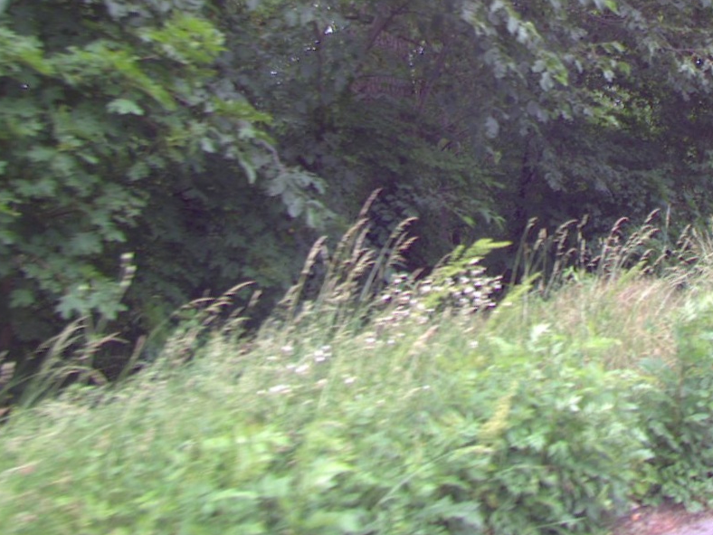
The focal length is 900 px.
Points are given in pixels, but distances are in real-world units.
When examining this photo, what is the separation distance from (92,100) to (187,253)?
1.51m

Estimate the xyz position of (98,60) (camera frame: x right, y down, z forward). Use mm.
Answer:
(-1330, -1053, 4820)

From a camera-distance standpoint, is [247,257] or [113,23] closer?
[113,23]

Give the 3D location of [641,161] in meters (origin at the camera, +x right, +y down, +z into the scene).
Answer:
(3.54, -1.25, 10.75)

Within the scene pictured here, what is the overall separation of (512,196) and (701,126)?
2460mm

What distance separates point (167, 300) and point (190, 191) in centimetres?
79

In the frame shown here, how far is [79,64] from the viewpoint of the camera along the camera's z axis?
4812 millimetres

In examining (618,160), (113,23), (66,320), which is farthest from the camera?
(618,160)

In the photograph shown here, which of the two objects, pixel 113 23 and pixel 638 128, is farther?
pixel 638 128

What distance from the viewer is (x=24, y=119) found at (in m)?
5.05

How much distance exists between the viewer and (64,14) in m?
5.39

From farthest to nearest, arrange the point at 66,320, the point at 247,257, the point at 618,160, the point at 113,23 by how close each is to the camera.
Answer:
the point at 618,160
the point at 66,320
the point at 247,257
the point at 113,23

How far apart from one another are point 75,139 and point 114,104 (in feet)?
3.00

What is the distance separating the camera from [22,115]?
16.2ft

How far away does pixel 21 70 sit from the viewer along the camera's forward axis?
16.2ft

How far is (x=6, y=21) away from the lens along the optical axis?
206 inches

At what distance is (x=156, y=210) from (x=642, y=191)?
19.0 feet

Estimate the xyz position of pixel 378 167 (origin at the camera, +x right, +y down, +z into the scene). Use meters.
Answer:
(0.22, -0.92, 8.46)

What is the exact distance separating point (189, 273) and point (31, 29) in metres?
1.90

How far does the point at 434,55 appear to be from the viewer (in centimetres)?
679

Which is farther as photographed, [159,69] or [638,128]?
[638,128]

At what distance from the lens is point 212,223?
716 centimetres

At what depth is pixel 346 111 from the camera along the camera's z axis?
8501 mm
